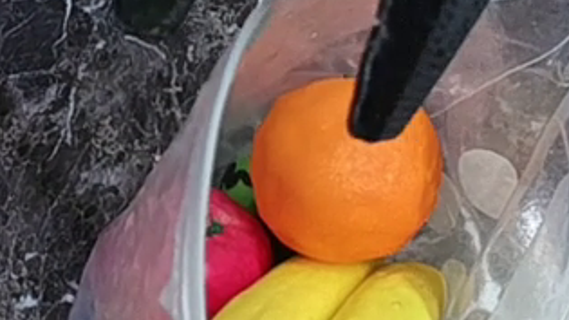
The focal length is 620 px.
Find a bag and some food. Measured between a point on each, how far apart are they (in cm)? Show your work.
Bag: pixel (541, 102), depth ≈ 17.7 cm
Food: pixel (344, 197), depth ≈ 20.3 cm
Offset across the image ≈ 6.8 cm
Depth offset = 20.3 - 17.7 = 2.6 cm
Total distance = √(offset across the image² + depth offset²) = √(6.8² + 2.6²) = 7.3 cm
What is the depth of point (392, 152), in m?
0.201
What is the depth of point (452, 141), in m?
0.211
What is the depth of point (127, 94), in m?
0.428
